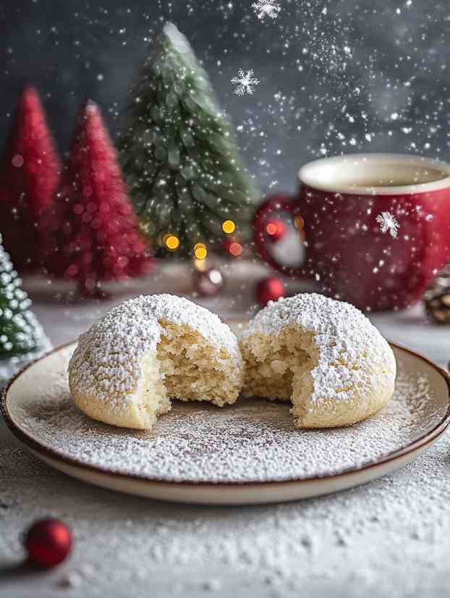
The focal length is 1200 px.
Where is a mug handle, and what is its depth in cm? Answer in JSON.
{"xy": [262, 234], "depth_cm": 61.8}
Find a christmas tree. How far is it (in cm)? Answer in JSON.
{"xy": [183, 156], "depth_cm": 63.4}
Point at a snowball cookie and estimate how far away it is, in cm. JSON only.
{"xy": [154, 361], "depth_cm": 48.2}
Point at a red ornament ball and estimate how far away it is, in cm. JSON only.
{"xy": [48, 543], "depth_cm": 39.9}
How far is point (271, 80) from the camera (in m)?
0.639
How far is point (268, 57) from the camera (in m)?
0.637
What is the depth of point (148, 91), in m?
0.626
